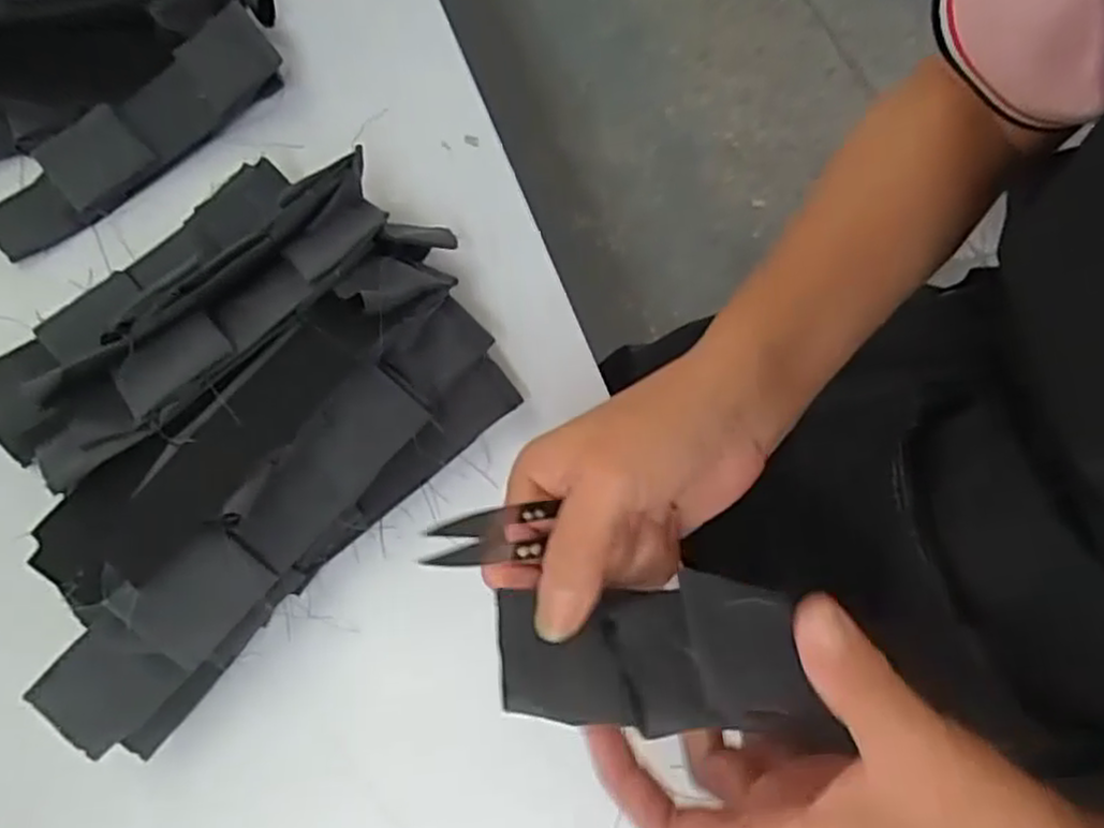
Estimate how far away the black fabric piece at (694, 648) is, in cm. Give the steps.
Edges: (503, 707), (845, 730)
Real span ≈ 10.6 cm
Apparent span = √((845 - 503)² + (730 - 707)²) = 343 px
Focal length ≈ 780 px
Depth = focal length · real span / apparent span = 780 · 10.6 / 343 = 24.1 cm
